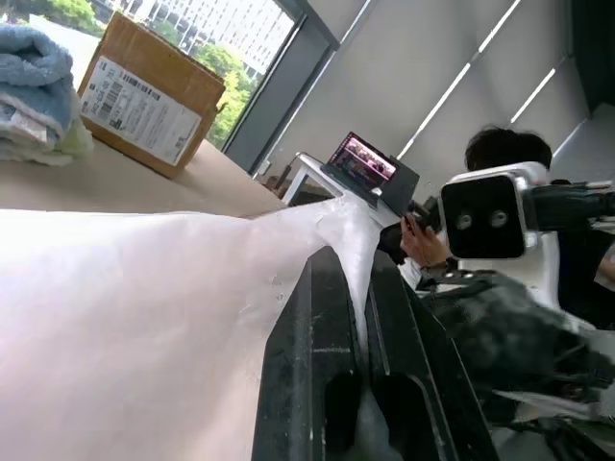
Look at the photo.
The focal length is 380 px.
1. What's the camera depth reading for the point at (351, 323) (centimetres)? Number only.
6.6
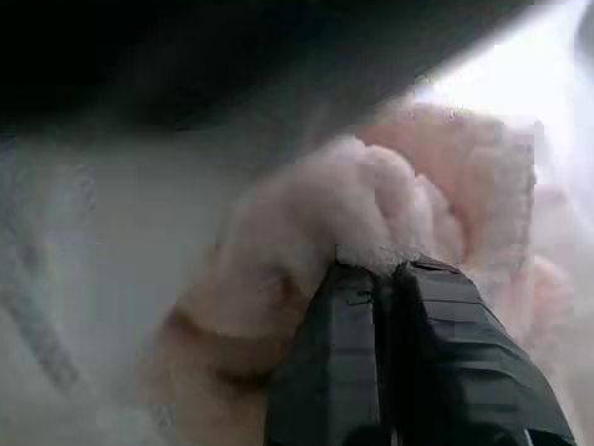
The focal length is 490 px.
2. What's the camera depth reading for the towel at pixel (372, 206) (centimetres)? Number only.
8.4
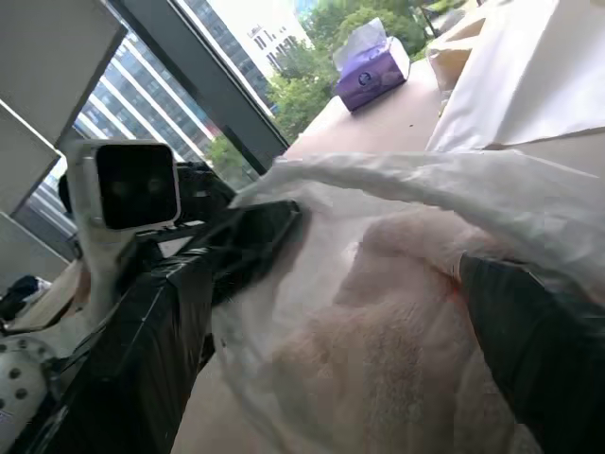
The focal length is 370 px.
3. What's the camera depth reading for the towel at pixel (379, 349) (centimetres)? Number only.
10.5
